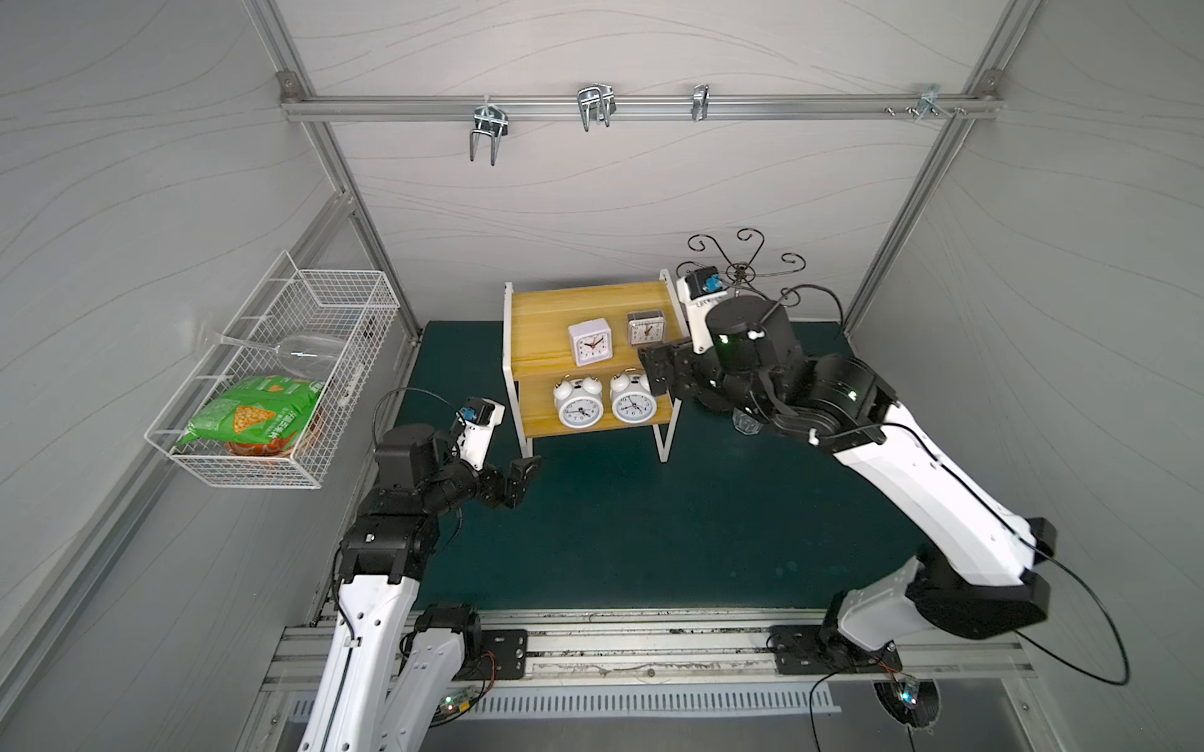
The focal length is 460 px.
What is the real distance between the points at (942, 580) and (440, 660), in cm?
59.0
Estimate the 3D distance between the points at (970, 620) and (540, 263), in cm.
96.7
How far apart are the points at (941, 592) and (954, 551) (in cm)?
6.7
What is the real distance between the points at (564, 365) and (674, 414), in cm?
23.8
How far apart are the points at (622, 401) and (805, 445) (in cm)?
43.0
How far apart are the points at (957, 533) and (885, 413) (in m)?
0.122
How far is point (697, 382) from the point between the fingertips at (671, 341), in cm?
10.1
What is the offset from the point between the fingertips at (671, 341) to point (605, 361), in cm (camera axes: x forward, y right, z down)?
7.7, -9.3, 2.6
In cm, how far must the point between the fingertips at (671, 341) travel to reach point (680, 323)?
12.6
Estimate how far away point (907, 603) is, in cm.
49.9
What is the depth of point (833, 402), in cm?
39.5
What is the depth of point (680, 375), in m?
0.534
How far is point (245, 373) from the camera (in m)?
0.657
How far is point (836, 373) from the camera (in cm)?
41.5
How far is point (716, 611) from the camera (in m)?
0.816
